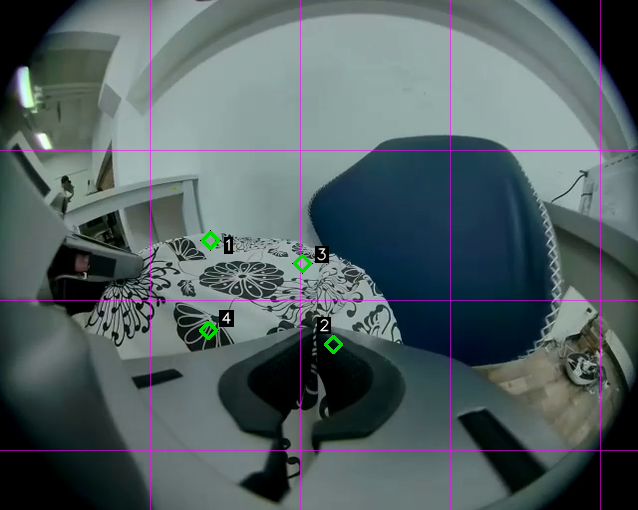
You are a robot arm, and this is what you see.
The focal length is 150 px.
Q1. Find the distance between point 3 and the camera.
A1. approximately 18.2 cm

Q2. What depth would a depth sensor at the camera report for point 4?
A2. approximately 9.1 cm

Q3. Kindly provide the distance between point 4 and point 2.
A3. approximately 9.4 cm

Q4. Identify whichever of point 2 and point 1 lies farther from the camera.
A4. point 1

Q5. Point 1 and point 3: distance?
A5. approximately 15.8 cm

